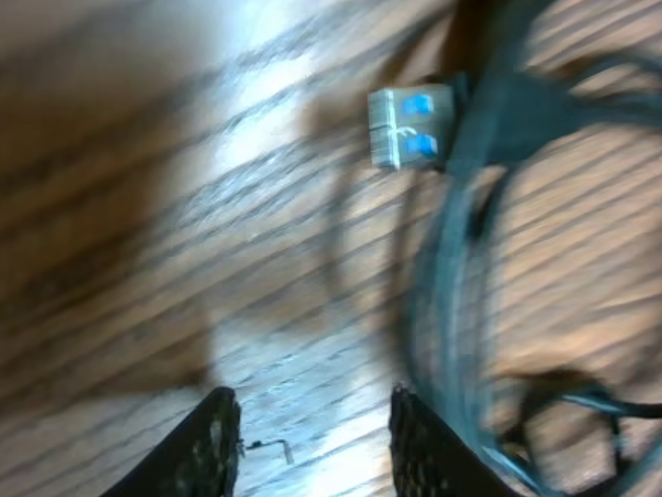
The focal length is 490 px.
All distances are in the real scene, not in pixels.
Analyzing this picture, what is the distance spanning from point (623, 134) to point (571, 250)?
32mm

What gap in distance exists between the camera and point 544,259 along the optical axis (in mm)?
130

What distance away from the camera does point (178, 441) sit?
7.0 cm

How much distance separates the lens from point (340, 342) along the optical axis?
4.47 inches

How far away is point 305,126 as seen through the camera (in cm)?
9.5

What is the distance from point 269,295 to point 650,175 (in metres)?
0.110

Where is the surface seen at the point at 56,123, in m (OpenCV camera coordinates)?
(-0.045, -0.021, 0.079)

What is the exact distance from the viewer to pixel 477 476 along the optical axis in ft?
0.205

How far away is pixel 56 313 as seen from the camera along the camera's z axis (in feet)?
0.290

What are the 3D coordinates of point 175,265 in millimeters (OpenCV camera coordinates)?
(-30, 3, 94)

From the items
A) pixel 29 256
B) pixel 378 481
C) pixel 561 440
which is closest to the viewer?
pixel 29 256

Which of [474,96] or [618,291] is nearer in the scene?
[474,96]

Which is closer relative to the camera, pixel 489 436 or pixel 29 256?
pixel 29 256

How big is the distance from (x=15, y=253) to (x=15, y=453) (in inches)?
1.60

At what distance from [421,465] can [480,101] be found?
71mm

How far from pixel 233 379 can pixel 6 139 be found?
62mm

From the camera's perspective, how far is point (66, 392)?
0.093 metres

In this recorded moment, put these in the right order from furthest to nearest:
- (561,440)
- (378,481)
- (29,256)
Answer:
(561,440)
(378,481)
(29,256)

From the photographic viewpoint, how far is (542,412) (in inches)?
5.86

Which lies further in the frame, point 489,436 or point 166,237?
point 489,436

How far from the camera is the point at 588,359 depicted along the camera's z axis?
14.9 centimetres

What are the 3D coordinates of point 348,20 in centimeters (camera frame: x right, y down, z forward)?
(0.3, -4.3, 9.2)

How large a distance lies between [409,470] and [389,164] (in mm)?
58
